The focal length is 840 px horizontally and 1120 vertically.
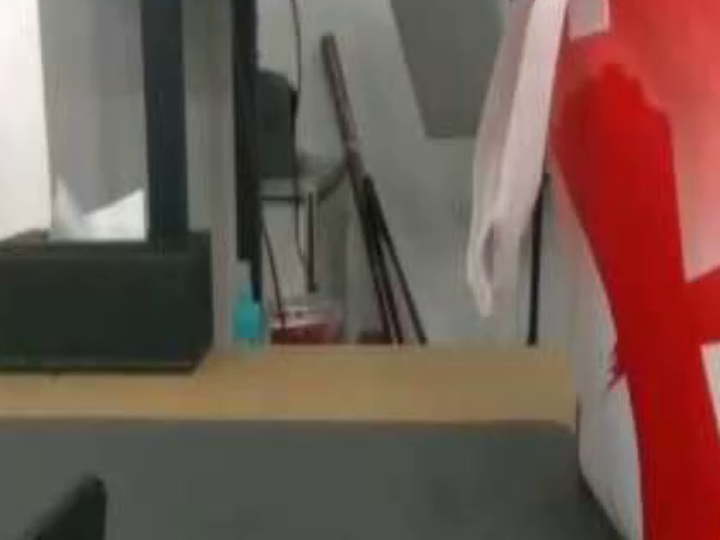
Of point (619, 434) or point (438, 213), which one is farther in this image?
point (438, 213)

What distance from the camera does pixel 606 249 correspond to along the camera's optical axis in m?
0.377

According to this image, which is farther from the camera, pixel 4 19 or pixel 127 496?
pixel 4 19

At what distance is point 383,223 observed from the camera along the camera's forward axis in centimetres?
334.3

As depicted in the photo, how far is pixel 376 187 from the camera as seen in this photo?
3.390 meters

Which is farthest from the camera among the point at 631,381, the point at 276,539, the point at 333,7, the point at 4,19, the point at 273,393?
the point at 333,7

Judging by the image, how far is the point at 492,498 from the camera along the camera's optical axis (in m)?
0.553

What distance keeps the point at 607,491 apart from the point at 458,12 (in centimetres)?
155.6

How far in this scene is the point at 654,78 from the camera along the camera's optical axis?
0.340m

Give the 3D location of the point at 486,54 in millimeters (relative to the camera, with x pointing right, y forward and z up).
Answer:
(272, 1841, 336)

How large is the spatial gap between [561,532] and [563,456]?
0.410 feet

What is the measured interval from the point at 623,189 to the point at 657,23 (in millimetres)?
52

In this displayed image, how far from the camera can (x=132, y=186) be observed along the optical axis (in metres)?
1.135

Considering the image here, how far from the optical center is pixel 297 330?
1.606m

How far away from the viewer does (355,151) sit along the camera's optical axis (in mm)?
3285

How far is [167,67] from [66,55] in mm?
115

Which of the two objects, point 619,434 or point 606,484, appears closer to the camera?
point 619,434

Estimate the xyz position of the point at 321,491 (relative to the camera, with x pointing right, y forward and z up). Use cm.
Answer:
(-2.5, 56.8, -11.4)

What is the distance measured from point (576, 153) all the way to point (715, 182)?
0.077 metres

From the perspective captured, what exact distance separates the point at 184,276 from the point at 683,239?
573mm

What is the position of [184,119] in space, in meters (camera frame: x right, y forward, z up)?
(-0.195, 0.971, 0.123)

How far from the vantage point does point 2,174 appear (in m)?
0.938

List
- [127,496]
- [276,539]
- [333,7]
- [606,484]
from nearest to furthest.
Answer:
[606,484] → [276,539] → [127,496] → [333,7]
